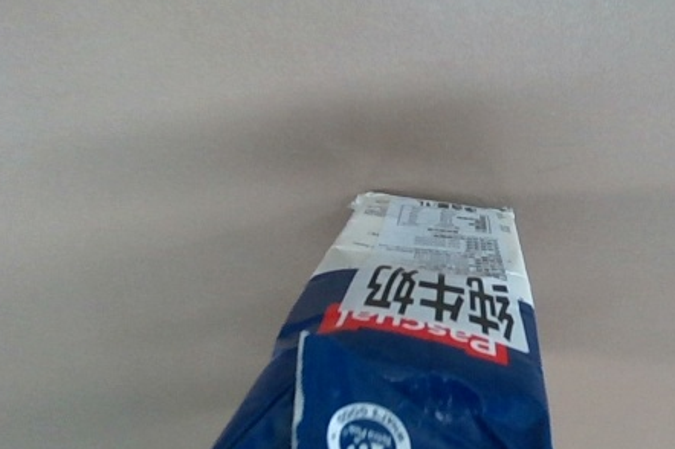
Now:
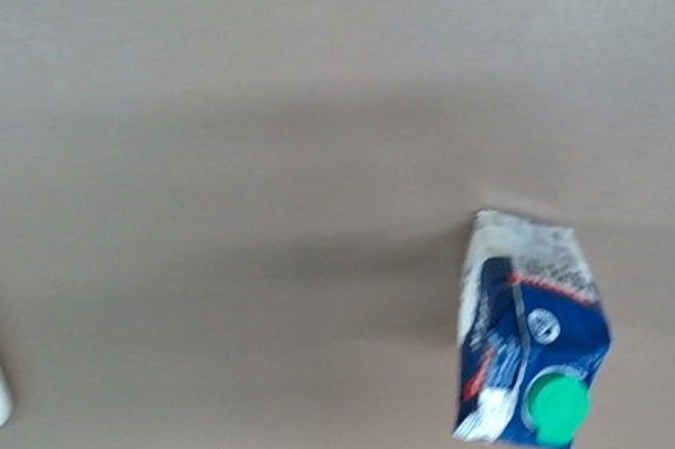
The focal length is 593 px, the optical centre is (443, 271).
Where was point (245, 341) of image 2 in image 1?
[38, 431]
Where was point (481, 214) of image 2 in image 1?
[358, 200]
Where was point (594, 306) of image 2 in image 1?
[518, 366]
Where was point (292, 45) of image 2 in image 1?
out of view
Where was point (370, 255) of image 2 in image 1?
[197, 284]
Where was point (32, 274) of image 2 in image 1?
out of view
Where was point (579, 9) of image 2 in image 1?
out of view
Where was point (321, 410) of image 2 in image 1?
out of view
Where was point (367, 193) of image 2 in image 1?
[171, 183]
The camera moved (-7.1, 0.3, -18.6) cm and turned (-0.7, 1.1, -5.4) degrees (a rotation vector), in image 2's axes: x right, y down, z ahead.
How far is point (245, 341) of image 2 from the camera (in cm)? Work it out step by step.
Same point in image 1: (38, 431)
Lens distortion: small
Corrected for the turn = (38, 431) rotated by (0.7, -1.1, 5.4) degrees = (9, 386)
Shift in x = 9 - 245 = -236 px
Pixels from centre = 9 - 443 = -434 px
Depth = (focal length · move right - pixels from centre · move ahead) / shift = (593 · (-7.1) - (-434) · (-18.6)) / (-236) = (-4210.3 - 8072.4) / (-236) = -12282.7 / (-236) = 52.0 cm
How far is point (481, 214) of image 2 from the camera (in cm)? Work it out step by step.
Same point in image 1: (358, 200)
Lens distortion: small
Corrected for the turn = (358, 200) rotated by (0.7, -1.1, 5.4) degrees = (354, 184)
Shift in x = 354 - 481 = -127 px
Pixels from centre = 354 - 443 = -89 px
Depth = (focal length · move right - pixels from centre · move ahead) / shift = (593 · (-7.1) - (-89) · (-18.6)) / (-127) = (-4210.3 - 1655.4) / (-127) = -5865.7 / (-127) = 46.2 cm
